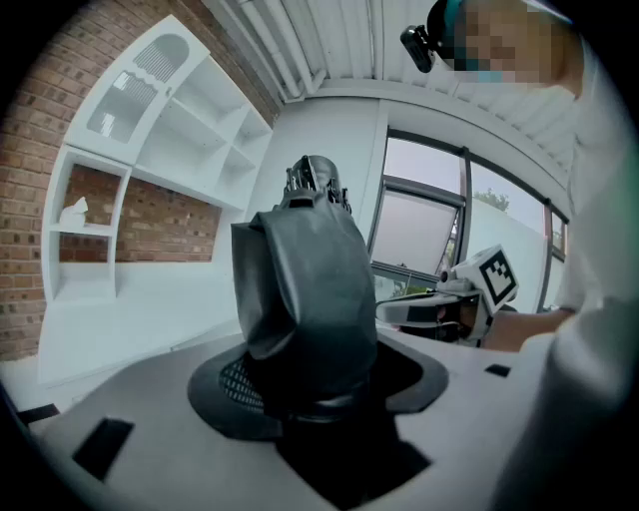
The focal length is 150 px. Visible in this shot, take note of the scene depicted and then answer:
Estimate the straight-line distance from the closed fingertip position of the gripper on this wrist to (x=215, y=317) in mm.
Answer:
625

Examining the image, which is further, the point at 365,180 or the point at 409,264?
the point at 409,264

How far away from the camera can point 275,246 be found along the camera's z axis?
63 mm

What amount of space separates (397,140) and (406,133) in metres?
0.15

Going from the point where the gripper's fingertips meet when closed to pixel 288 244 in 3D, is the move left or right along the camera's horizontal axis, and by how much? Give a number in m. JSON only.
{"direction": "left", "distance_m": 0.022}

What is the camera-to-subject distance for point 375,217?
1331 millimetres

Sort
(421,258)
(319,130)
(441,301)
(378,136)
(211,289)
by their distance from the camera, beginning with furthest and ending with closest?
(421,258) → (319,130) → (378,136) → (211,289) → (441,301)

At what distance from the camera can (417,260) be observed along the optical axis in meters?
1.38

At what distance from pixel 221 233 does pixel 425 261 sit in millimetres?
1876

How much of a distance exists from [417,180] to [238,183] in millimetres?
1659

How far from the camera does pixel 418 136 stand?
1.26 metres

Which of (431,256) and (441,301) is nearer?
(441,301)

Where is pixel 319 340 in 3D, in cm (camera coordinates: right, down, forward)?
(0.0, 3.9, 6.3)

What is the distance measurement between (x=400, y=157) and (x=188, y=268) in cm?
215.5

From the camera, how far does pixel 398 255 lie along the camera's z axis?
1.42 meters

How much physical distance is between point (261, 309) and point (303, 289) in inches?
0.97

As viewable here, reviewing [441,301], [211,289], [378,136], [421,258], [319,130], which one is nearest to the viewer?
[441,301]

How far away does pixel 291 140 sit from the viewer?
1.27 meters

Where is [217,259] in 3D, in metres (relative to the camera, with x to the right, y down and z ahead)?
(-0.768, 0.032, 1.005)

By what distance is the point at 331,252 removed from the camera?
7.2cm

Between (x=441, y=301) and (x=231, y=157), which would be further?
(x=231, y=157)

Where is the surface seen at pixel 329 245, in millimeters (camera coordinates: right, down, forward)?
(5, -5, 73)

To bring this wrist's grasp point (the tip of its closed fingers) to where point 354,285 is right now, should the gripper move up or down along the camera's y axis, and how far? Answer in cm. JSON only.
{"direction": "up", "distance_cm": 3.8}

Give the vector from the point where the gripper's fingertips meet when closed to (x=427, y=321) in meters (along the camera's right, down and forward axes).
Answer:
(0.124, 0.028, 0.042)

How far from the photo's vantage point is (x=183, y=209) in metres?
0.77

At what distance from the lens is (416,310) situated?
15.9cm

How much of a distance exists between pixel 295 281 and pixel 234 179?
1.25 metres
